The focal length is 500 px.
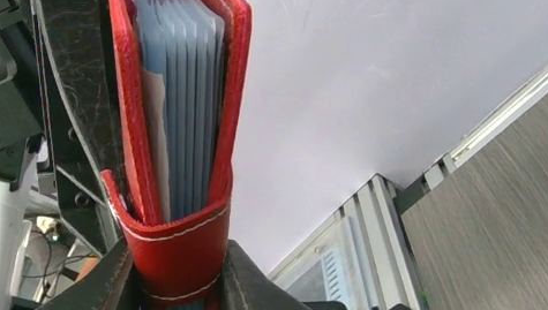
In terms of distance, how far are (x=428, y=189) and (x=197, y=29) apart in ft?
1.951

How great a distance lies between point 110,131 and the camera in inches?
6.46

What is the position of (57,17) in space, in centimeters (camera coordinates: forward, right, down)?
(16.6, -7.5, -4.8)

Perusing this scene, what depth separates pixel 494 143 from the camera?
571 millimetres

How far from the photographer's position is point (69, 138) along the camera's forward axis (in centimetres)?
19.0

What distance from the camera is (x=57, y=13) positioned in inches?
6.54

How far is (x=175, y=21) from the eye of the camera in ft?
0.301

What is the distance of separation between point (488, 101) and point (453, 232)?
19.5 centimetres

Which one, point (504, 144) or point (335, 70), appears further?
point (335, 70)

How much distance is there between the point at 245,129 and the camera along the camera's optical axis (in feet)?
2.198

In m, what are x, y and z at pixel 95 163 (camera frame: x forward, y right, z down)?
(0.162, -0.060, 0.003)

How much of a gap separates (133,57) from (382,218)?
608 millimetres

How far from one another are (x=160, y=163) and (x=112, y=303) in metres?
0.029

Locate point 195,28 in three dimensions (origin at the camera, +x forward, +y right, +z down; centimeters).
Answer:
(9.1, -1.4, -2.3)

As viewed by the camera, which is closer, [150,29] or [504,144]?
[150,29]

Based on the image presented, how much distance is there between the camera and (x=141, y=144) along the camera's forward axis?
9.2cm

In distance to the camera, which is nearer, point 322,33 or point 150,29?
point 150,29

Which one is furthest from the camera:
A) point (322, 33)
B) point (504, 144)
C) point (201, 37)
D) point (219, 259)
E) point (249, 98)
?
point (249, 98)

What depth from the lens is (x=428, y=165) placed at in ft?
2.359

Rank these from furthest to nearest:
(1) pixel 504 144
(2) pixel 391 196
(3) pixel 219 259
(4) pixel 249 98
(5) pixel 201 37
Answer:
(2) pixel 391 196 > (4) pixel 249 98 > (1) pixel 504 144 > (3) pixel 219 259 > (5) pixel 201 37

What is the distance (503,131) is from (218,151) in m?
0.527

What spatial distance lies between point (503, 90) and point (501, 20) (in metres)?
0.091

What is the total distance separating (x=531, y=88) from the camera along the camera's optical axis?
0.599 metres
